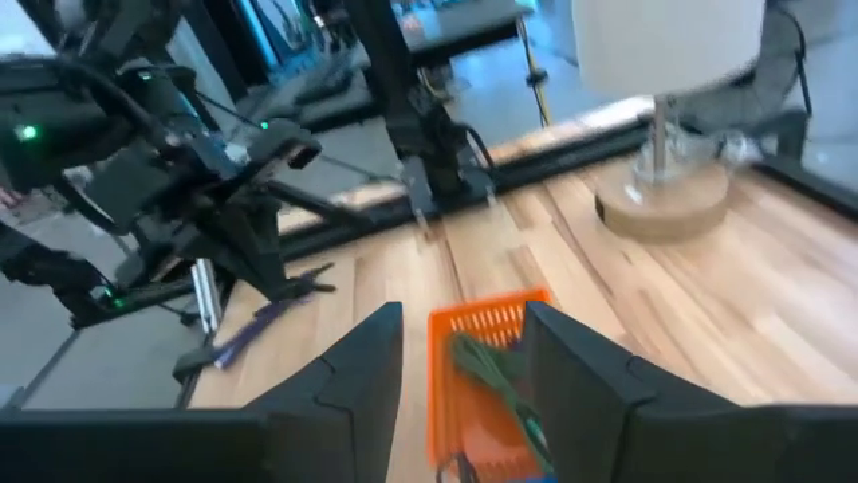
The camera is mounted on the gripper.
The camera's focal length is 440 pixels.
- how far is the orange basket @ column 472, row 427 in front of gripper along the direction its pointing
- 19.2 centimeters.
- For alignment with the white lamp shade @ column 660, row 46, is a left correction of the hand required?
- No.
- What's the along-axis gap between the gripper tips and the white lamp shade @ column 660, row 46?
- 30.7 centimeters.
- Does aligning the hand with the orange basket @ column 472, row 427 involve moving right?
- Yes.
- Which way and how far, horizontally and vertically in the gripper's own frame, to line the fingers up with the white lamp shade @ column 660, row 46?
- Right by 18.8 centimeters / up by 8.4 centimeters.
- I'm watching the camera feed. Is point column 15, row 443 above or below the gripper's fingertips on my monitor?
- Below.
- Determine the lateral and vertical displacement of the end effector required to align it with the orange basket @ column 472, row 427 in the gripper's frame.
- Right by 2.8 centimeters / down by 21.7 centimeters.
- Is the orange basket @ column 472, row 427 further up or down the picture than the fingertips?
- Down.
